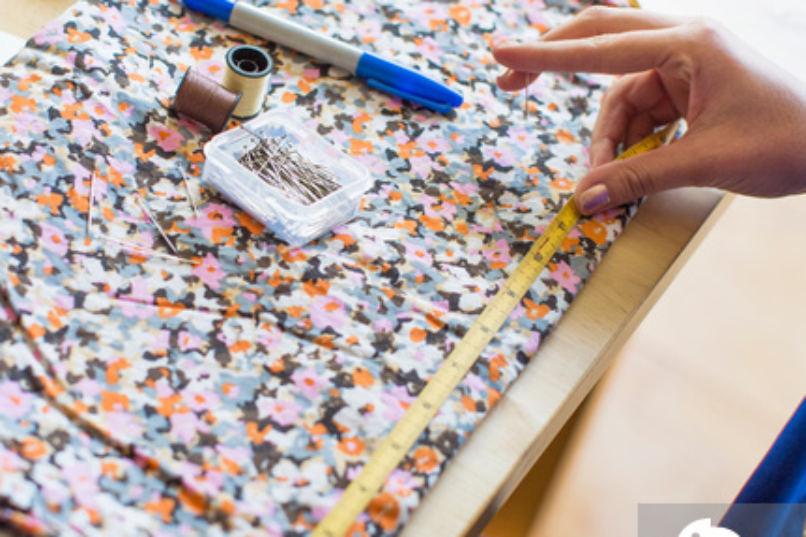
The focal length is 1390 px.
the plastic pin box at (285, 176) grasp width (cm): 5
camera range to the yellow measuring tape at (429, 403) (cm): 53
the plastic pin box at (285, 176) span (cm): 7
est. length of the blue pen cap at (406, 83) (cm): 5
